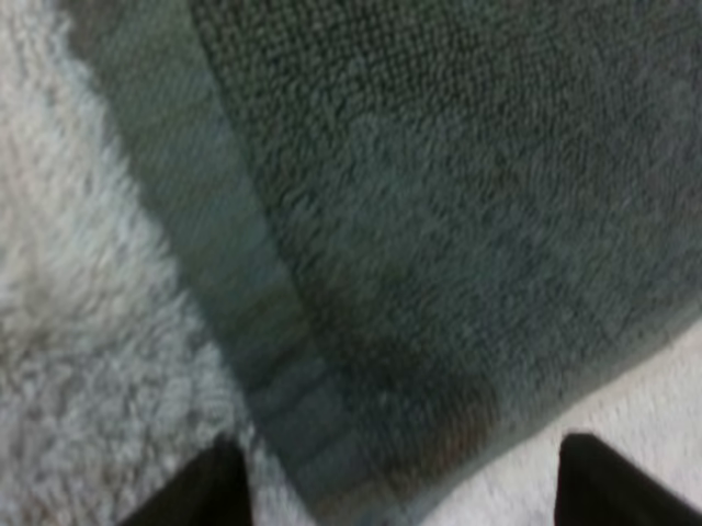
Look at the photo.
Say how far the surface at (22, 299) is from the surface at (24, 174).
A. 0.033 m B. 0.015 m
B. 0.015 m
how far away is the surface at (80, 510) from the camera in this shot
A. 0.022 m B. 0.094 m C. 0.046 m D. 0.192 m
B. 0.094 m
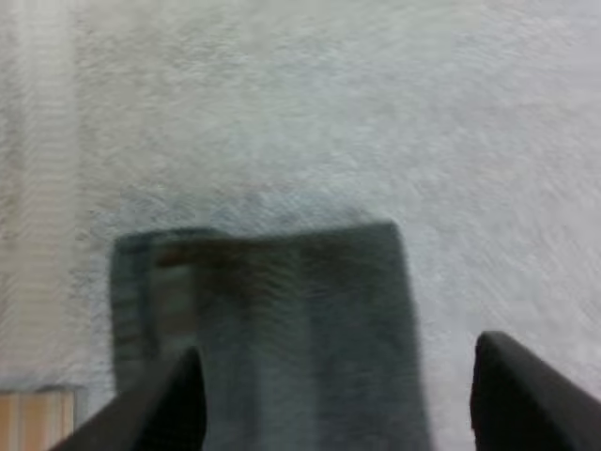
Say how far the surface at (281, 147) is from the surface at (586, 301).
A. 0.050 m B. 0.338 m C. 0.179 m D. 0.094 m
C. 0.179 m
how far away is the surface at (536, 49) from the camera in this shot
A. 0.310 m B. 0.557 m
A. 0.310 m
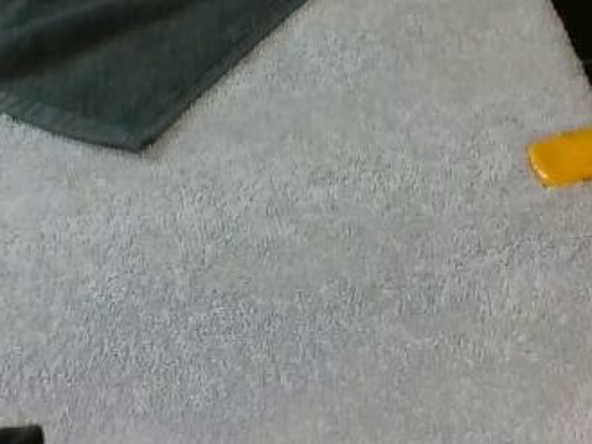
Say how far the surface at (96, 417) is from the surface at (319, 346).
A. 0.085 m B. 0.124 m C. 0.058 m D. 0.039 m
A. 0.085 m
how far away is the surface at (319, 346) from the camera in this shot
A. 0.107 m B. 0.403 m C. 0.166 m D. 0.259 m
B. 0.403 m
